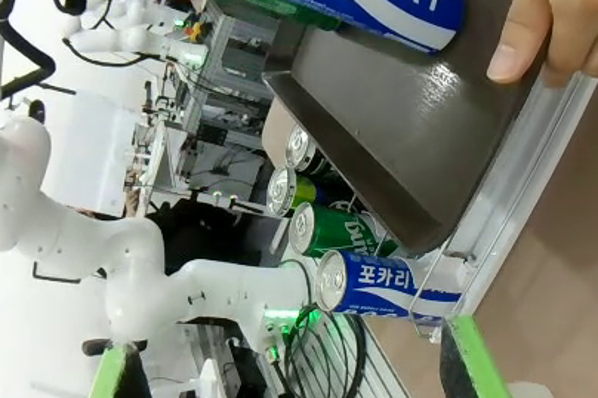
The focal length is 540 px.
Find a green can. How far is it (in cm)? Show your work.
Position in the image: (321, 230)
Edge pixels: (290, 225), (394, 248)
Span in the image = sqrt((394 - 290)^2 + (248 - 225)^2) = 107 px
Actual span ≈ 10.6 cm
Distance from the camera = focal length * actual span / span in the image = 540 * 10.6 / 107 = 53.5 cm
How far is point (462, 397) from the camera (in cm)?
11.7
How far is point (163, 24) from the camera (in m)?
2.725
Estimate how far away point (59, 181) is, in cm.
250.9
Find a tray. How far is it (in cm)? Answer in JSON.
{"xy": [410, 123], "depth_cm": 38.1}
